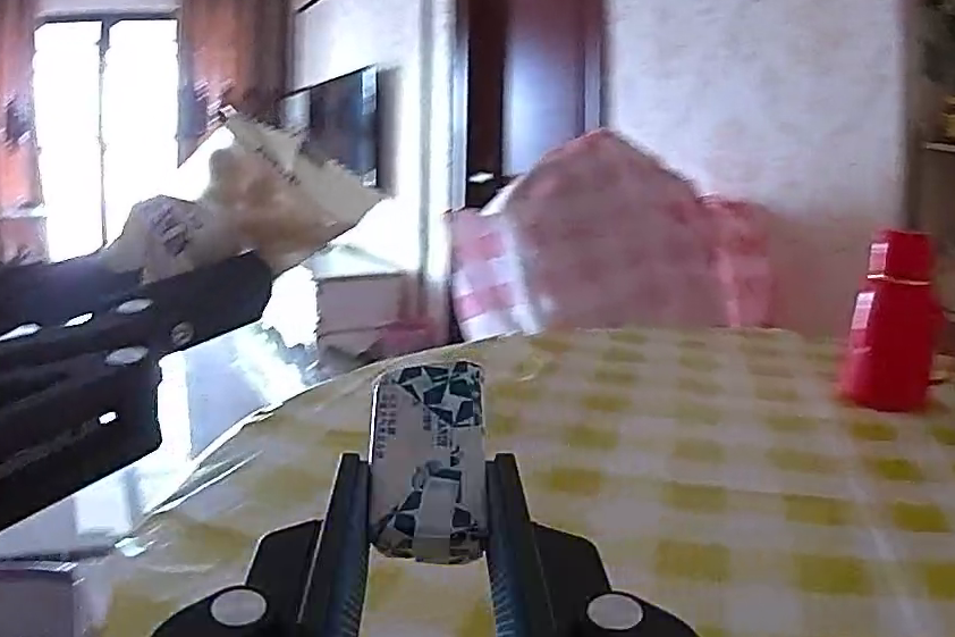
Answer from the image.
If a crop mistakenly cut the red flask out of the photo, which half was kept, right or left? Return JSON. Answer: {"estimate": "left"}
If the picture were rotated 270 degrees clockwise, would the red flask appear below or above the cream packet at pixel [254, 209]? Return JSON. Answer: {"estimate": "above"}
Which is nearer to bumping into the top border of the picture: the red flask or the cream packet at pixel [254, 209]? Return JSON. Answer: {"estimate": "the cream packet"}
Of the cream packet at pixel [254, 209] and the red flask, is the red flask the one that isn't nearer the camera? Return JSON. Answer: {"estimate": "yes"}
